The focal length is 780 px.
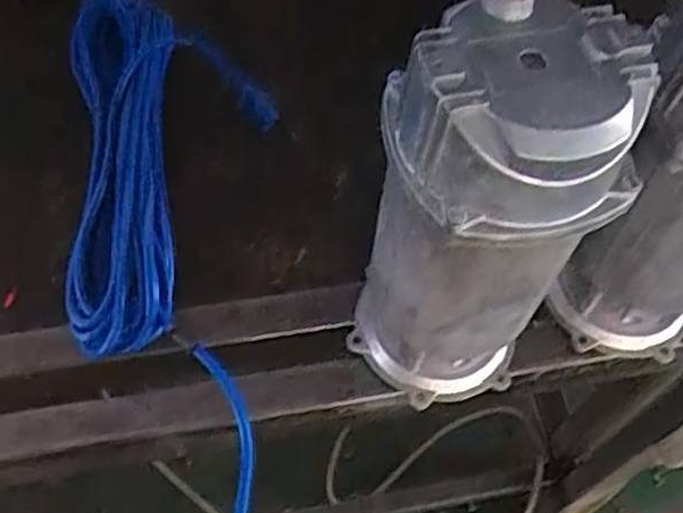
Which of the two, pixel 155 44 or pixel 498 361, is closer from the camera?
pixel 498 361

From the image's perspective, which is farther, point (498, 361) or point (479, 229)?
point (498, 361)

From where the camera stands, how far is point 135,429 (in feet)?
1.877

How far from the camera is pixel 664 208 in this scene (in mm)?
497

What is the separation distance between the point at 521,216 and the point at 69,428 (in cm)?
36.0

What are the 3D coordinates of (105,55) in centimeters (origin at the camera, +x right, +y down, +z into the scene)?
(-20.8, -17.7, 67.6)

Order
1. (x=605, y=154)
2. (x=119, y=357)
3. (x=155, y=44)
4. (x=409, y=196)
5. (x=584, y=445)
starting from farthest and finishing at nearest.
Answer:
1. (x=584, y=445)
2. (x=155, y=44)
3. (x=119, y=357)
4. (x=409, y=196)
5. (x=605, y=154)

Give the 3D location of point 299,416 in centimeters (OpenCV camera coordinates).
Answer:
(-3.2, 12.3, 60.5)

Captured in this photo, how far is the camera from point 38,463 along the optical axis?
0.579 m

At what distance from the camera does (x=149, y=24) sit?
649 millimetres

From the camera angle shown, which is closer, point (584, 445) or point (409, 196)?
point (409, 196)

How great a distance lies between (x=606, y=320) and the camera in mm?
642

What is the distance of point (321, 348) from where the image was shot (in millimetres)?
643

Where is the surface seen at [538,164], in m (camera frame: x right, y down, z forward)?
(0.095, -0.044, 0.379)

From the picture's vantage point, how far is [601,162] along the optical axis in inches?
15.29

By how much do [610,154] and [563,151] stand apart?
2.8 cm

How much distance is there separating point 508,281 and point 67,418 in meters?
0.337

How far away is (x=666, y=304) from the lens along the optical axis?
58.4 cm

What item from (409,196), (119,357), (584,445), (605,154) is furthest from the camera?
(584,445)

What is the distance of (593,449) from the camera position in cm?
113.8

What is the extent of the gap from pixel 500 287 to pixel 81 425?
321 millimetres

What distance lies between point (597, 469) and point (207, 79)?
800 millimetres

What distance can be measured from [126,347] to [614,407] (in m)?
0.752
